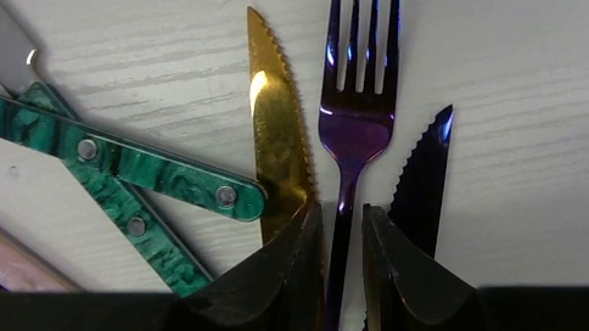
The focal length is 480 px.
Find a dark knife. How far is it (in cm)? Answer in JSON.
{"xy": [424, 175], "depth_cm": 14.7}
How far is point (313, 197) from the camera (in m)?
0.151
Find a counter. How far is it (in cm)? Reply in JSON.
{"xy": [564, 5], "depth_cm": 14.3}
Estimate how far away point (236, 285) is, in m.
0.083
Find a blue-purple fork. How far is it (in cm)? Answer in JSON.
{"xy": [358, 121], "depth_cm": 14.5}
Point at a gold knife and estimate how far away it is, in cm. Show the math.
Position in the image: (278, 127)
Endpoints: (253, 125), (303, 120)
Size in pixels = √((303 − 253)² + (125 − 120)²) = 50 px
Actual size ≈ 1.6 cm
Depth = focal length × actual size ÷ size in pixels = 480 × 1.6 ÷ 50 = 15.4 cm
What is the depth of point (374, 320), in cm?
12.0
